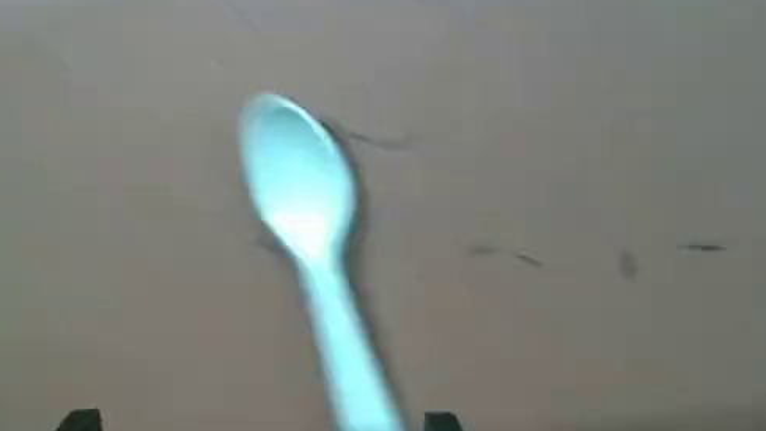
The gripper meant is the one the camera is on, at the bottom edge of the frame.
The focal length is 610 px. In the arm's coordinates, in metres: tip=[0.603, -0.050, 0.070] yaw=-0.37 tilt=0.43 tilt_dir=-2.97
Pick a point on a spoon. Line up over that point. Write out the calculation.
Spoon: pixel (324, 279)
Spot straight below the gripper: (347, 305)
Error right in the picture ≈ -0.009 m
Error up in the picture ≈ 0.008 m
Picture right, in the arm's axes = (cos(yaw), sin(yaw)) = (cos(-0.37), sin(-0.37)) = (0.932, -0.362)
Picture up, in the arm's axes = (-sin(yaw), cos(yaw)) = (0.362, 0.932)
Move = error right × picture right + error up × picture up = -0.009 × (0.932, -0.362) + 0.008 × (0.362, 0.932) = (-0.005, 0.011) m
Goal = tip + move = (0.603, -0.050) + (-0.005, 0.011) = (0.598, -0.039) m
Length of the move = √((-0.005)² + 0.011²) = 0.012 m
Lined up before the move (within 0.02 m)? 0.012 < 0.02, so yes
